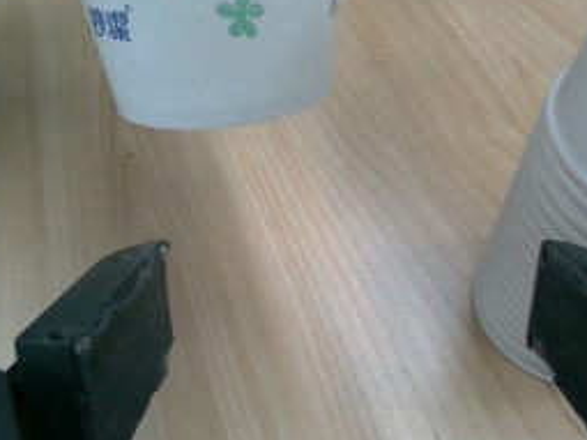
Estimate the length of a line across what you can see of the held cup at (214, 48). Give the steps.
True span ≈ 5.0 cm
Endpoints: (97, 48), (332, 48)
Apparent span = 332 − 97 = 235 px
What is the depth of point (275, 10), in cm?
9.5
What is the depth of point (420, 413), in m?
0.182
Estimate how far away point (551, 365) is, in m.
0.090
